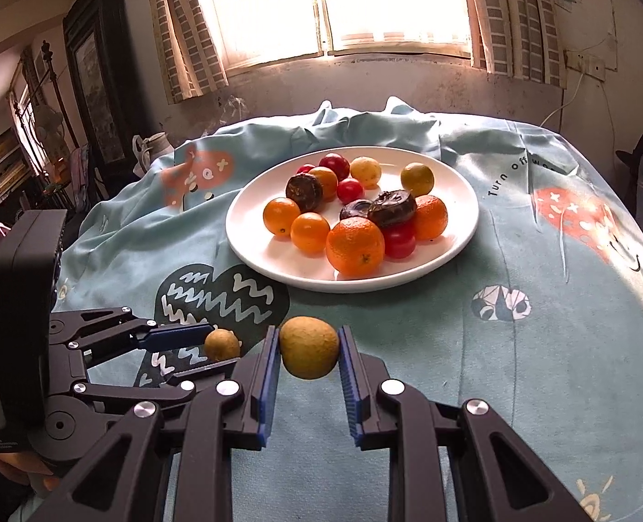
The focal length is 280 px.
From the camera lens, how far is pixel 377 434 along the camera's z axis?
0.209ft

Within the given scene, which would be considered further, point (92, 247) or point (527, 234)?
point (92, 247)

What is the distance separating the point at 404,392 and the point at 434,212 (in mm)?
183

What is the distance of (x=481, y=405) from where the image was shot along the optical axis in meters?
0.064

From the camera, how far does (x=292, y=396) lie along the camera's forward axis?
164 mm

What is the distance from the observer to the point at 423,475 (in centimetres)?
4.5

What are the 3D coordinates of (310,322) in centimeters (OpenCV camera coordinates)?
(-0.5, 2.6, 11.7)

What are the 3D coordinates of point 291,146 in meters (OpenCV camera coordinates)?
(-0.047, -0.180, 0.413)

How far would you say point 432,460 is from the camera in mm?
49

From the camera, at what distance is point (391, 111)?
0.496 metres

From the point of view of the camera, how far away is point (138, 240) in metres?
0.324

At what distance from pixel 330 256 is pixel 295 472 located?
0.154 m

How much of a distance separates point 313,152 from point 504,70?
66.0cm

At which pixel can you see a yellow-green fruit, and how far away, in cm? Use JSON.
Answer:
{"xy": [309, 347], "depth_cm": 10.8}

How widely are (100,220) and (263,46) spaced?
3.181ft

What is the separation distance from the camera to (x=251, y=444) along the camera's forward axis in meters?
0.062

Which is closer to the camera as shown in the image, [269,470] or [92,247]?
[269,470]

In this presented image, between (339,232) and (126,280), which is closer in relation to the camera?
(339,232)
